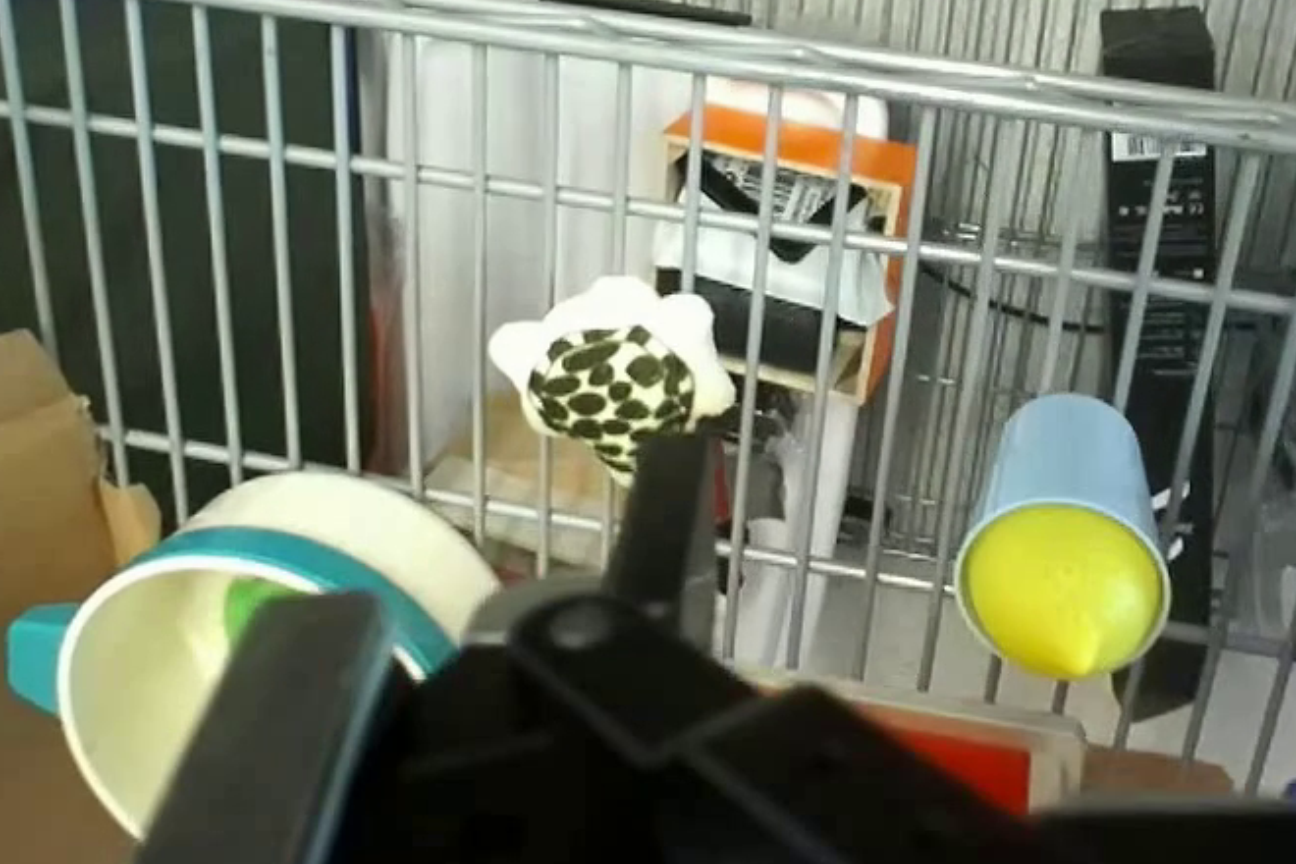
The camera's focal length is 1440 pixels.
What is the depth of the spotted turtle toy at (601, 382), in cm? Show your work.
Real span ≈ 5.6 cm
Edge pixels: (531, 425), (711, 317)
Span in pixels = √((711 − 531)² + (425 − 317)²) = 210 px
Distance from the camera = focal length × real span ÷ span in pixels = 1440 × 5.6 ÷ 210 = 38.4 cm
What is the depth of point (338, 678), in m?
0.10
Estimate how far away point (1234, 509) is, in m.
0.92
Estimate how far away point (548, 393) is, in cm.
36.9
